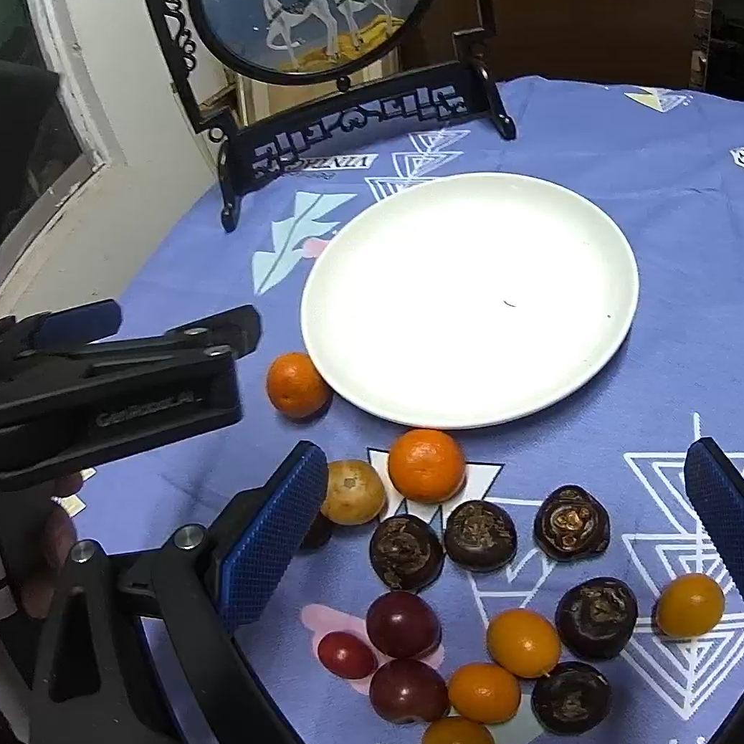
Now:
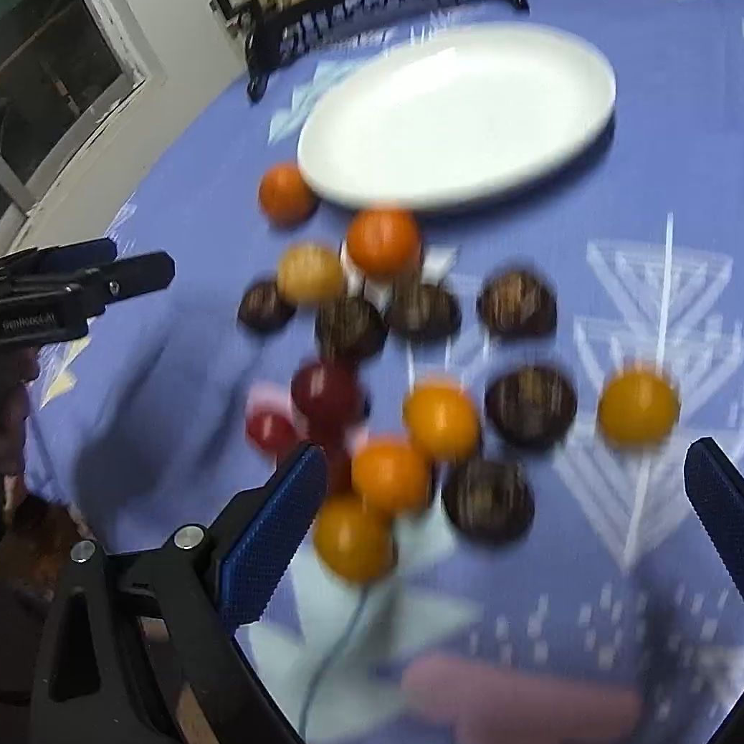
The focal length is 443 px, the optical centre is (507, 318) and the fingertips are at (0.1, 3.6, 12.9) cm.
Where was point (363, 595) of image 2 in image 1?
out of view
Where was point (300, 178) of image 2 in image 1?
[312, 367]
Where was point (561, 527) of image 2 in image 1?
[632, 704]
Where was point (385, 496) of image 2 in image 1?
[485, 712]
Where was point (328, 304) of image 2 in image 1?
[378, 528]
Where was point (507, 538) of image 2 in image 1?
[592, 724]
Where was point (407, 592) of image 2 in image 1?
out of view
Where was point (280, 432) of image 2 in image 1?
[357, 658]
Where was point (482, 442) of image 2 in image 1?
[560, 653]
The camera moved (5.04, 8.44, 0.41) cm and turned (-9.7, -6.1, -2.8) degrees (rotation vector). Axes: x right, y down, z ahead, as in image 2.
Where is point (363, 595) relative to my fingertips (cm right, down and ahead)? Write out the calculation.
In image 1: out of view, so can't triangulate
Depth by eye ≈ 16.7 cm
Right of the camera ≈ -6.7 cm
Down from the camera ≈ 12.8 cm
Offset = (right, down, depth) - fingertips = (-6.7, 12.8, 16.7) - (0.1, 3.6, 12.9) = (-6.8, 9.2, 3.8) cm
Would closing now pinch that exact spot? no
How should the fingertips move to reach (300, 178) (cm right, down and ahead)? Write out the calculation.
In image 1: (312, 367)
Lens distortion: too large to triangulate
Depth by eye ≈ 28.8 cm
Right of the camera ≈ -15.2 cm
Down from the camera ≈ -10.3 cm
Offset = (right, down, depth) - fingertips = (-15.2, -10.3, 28.8) - (0.1, 3.6, 12.9) = (-15.3, -13.9, 15.9) cm
Would closing now pinch that exact spot? no
